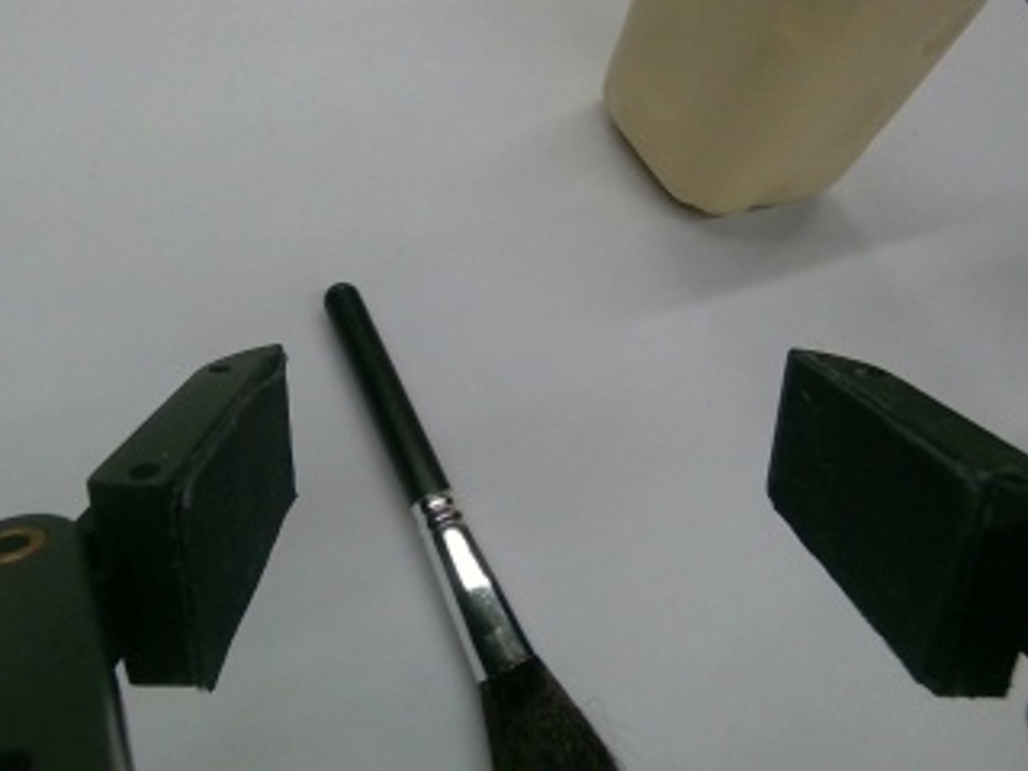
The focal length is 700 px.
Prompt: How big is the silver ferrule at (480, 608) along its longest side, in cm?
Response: 4.6 cm.

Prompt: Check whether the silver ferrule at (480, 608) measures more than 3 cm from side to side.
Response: No.

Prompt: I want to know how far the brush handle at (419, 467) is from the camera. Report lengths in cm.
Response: 18.4 cm.

